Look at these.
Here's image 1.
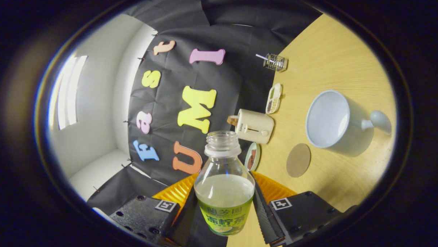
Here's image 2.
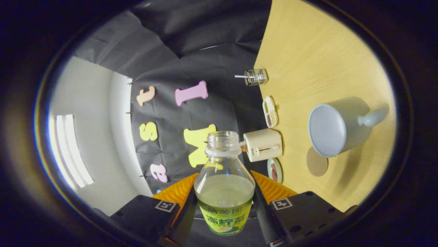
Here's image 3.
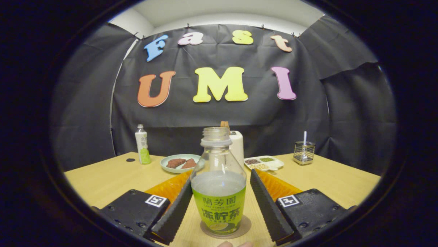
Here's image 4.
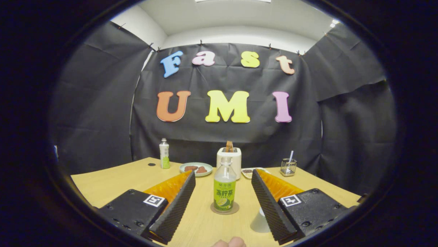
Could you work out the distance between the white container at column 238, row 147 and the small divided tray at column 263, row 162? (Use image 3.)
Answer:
Straight line: 17.8 centimetres.
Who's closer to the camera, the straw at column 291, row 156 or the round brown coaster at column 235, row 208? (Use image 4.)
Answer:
The round brown coaster is the nearer one.
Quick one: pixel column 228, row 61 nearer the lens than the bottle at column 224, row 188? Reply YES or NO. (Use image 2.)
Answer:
NO
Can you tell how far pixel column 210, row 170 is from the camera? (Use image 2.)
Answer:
Roughly 9.5 centimetres from the viewpoint.
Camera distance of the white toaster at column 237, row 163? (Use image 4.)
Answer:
About 52.9 centimetres.
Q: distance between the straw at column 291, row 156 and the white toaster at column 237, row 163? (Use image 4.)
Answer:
My estimate is 33.8 centimetres.
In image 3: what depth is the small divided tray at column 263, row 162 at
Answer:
Depth: 44.3 centimetres.
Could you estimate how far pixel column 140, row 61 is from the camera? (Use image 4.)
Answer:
81.6 centimetres, roughly.
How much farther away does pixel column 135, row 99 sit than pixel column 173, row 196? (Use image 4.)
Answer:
Something like 76.6 centimetres.
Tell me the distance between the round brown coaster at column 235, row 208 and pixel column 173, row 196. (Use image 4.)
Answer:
Somewhere around 32.0 centimetres.
